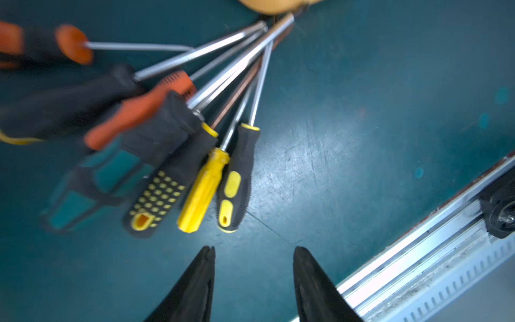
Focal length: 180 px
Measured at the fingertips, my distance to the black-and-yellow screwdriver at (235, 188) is 54 millimeters.
